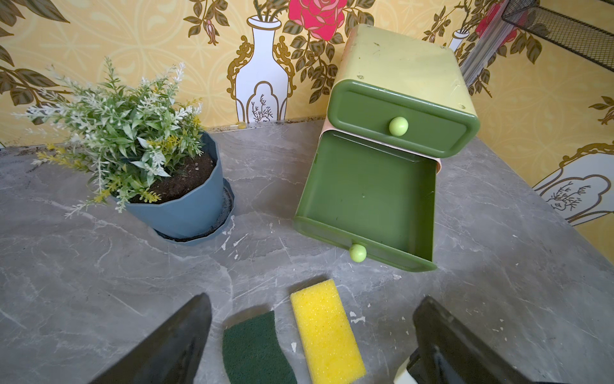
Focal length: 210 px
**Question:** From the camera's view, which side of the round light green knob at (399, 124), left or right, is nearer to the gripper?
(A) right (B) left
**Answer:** (B)

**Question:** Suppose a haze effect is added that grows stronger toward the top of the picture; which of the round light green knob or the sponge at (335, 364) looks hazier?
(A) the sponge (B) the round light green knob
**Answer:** (B)

